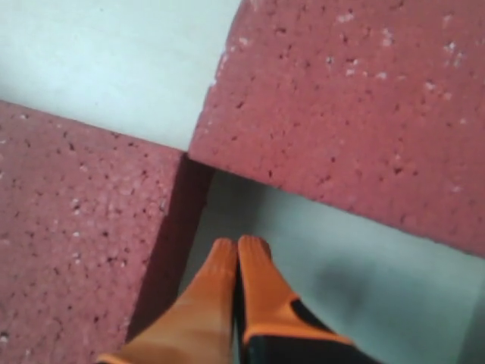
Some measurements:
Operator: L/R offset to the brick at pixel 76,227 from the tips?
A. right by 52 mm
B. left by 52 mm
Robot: B
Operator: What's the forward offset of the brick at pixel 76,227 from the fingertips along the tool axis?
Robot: 6 mm
